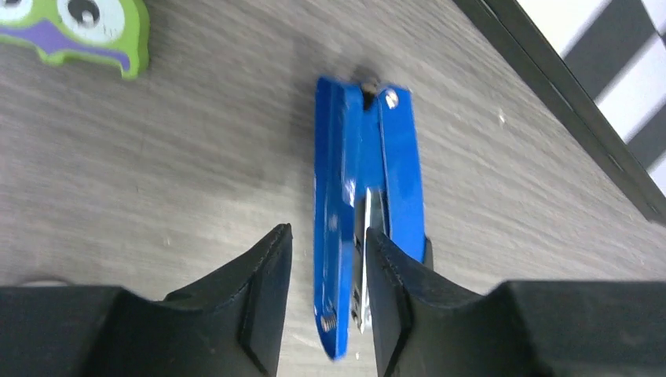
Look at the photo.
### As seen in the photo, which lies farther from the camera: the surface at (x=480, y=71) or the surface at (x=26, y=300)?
The surface at (x=480, y=71).

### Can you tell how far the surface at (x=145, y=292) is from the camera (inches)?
Approx. 6.6 inches.

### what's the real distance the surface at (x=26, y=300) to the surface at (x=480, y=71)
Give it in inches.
Approx. 7.1 inches.

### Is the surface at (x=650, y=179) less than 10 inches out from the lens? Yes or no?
Yes.

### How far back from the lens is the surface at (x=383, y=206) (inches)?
Approx. 6.0 inches.

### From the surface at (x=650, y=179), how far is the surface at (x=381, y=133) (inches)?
Approx. 6.3 inches.

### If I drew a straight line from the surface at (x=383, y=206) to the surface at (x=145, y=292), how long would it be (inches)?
Approx. 4.9 inches.

